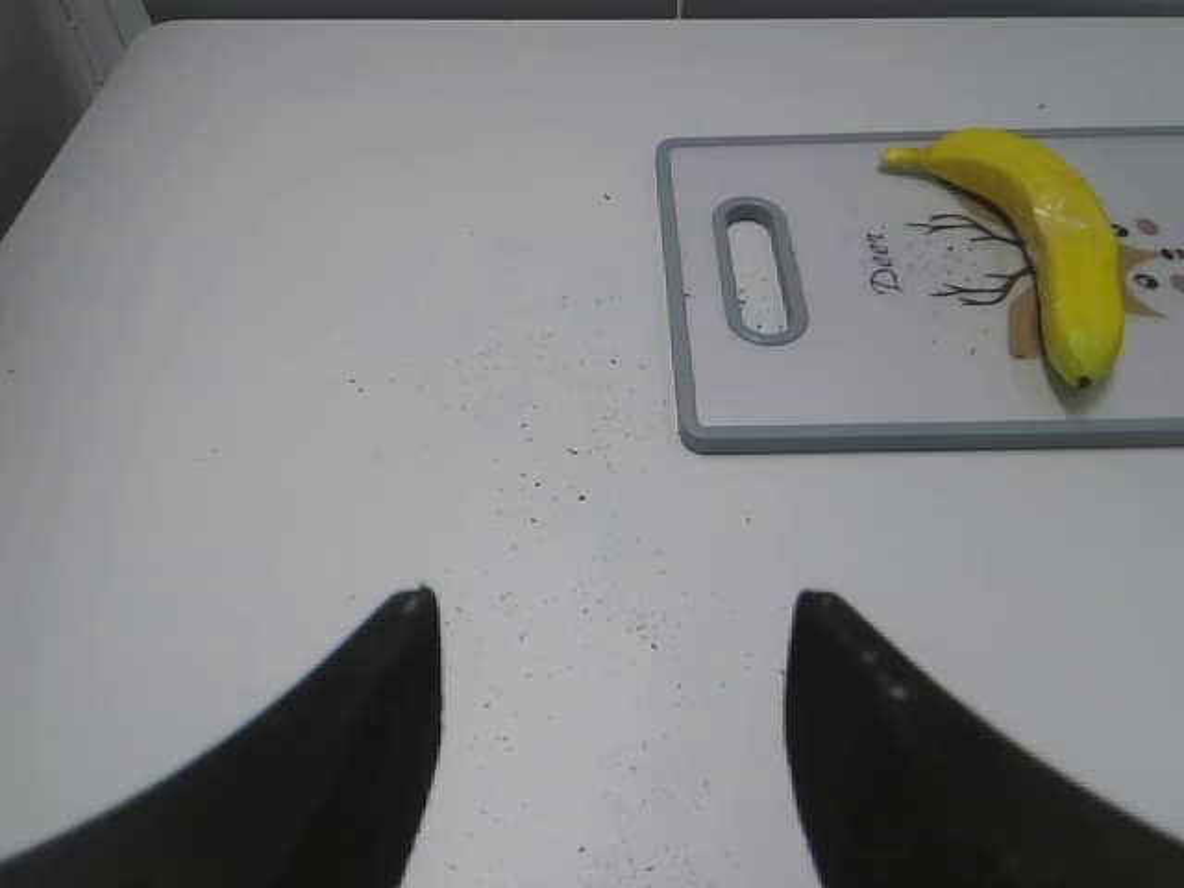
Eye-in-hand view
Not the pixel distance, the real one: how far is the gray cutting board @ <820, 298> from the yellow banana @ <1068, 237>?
116 mm

